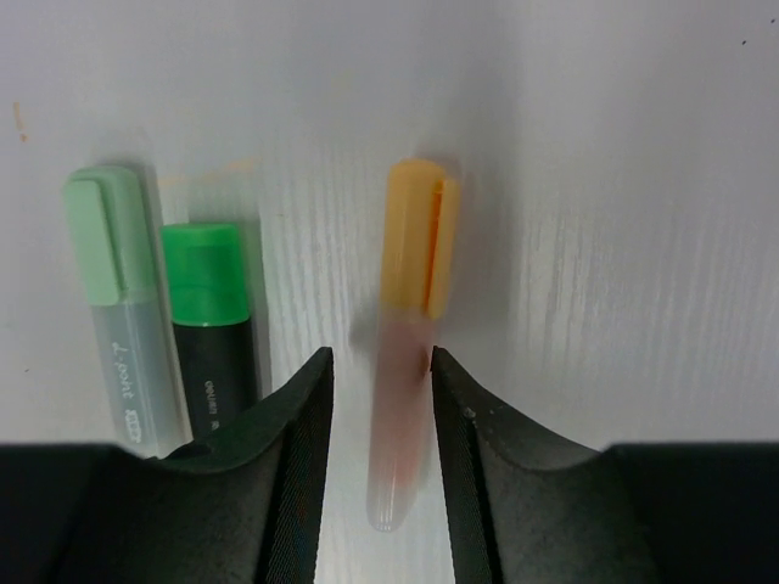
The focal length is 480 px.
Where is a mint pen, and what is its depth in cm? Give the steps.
Pixel: (104, 197)
Opposite edges: (93, 317), (159, 306)
Apparent size = √((159 - 93)² + (317 - 306)²) = 67 px
True size ≈ 2.3 cm
Distance from the camera = focal length · true size / apparent size = 480 · 2.3 / 67 = 16.5 cm
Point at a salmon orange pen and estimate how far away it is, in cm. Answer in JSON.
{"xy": [422, 197], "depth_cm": 13.4}
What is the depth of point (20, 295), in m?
0.183
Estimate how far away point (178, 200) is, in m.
0.163
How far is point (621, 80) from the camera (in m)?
0.133
